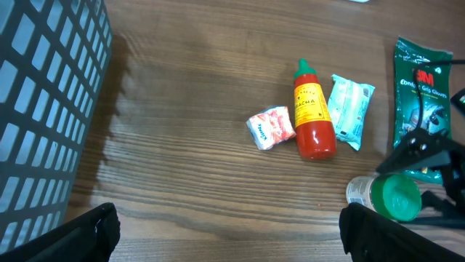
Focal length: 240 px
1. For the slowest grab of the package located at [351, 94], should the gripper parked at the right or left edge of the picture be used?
left
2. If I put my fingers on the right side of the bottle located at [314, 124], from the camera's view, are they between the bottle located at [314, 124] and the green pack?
yes
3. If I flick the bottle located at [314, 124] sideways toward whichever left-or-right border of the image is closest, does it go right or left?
right
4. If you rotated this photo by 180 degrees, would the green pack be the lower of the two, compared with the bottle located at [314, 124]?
yes
